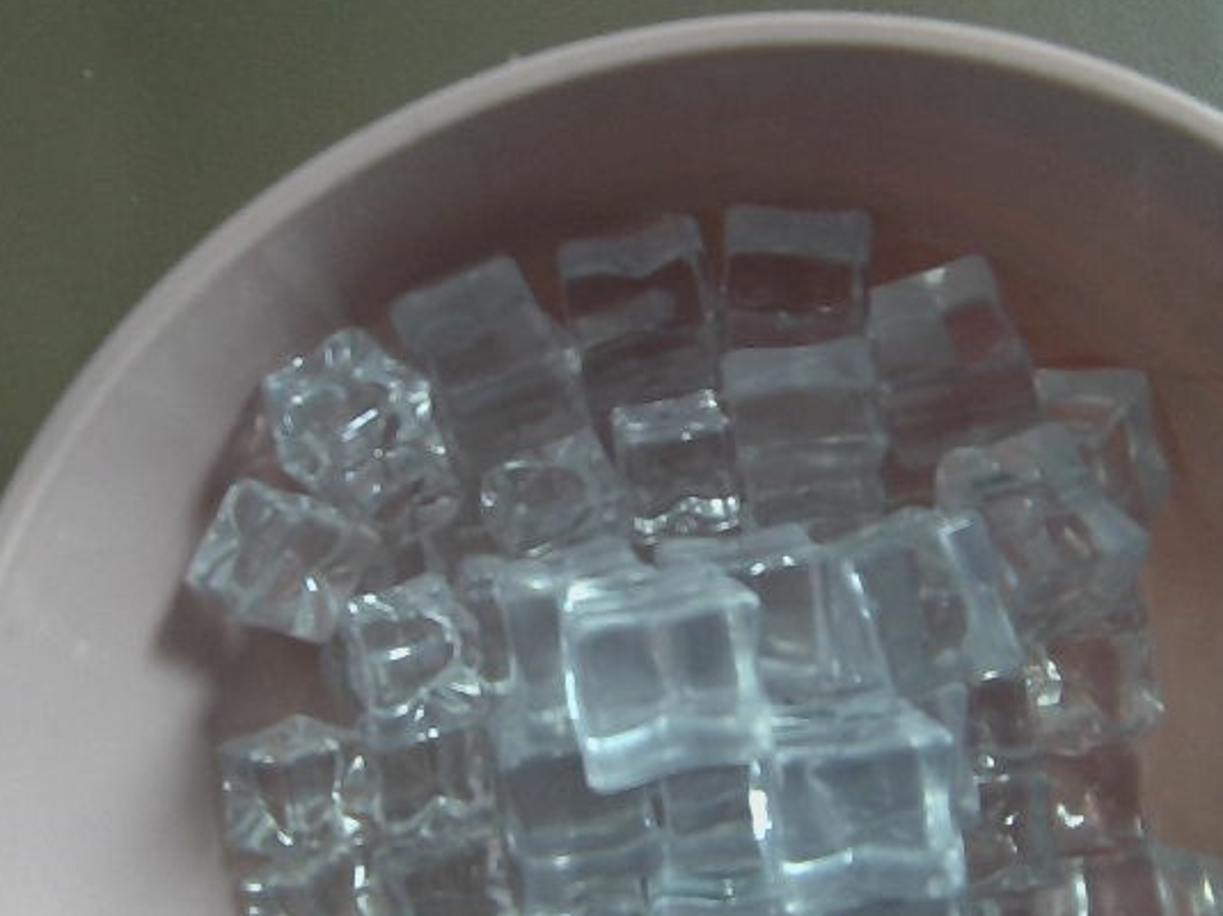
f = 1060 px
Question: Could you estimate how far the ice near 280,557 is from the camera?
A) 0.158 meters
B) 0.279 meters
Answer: A

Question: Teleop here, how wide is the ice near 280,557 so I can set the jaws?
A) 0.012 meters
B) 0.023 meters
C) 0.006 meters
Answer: B

